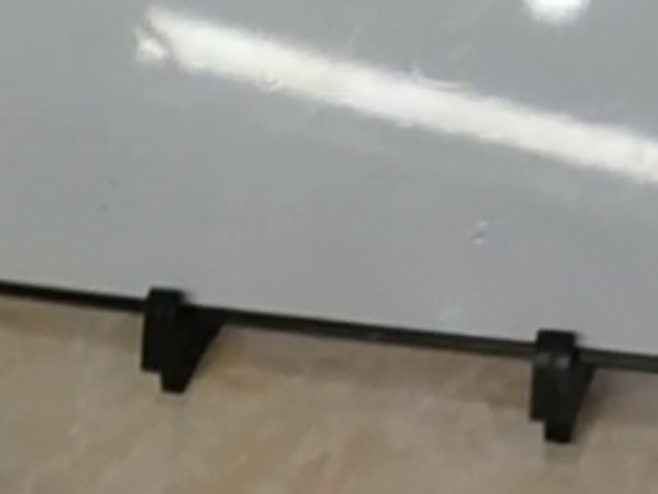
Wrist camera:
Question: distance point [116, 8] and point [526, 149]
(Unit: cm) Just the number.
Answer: 17.1

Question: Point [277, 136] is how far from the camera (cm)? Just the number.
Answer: 47.7

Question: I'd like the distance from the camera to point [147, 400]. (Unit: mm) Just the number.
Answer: 499

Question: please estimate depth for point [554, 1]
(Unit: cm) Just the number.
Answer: 43.9

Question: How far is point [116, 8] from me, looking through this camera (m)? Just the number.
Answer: 0.502

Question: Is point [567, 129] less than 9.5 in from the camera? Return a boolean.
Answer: false

